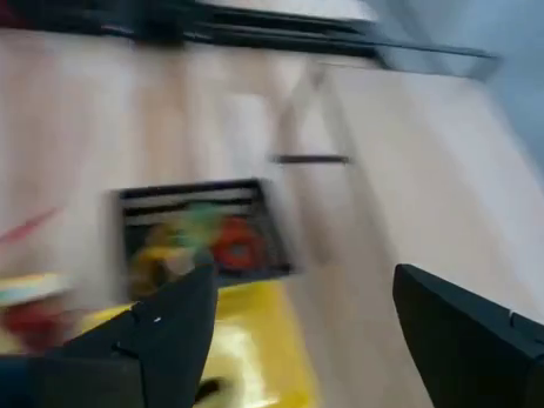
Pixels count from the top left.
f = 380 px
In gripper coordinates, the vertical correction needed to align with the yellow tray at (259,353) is 19.3 centimeters down.
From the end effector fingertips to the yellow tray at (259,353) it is 27.3 centimeters.
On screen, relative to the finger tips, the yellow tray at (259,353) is lower.
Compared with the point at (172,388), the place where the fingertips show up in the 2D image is higher.
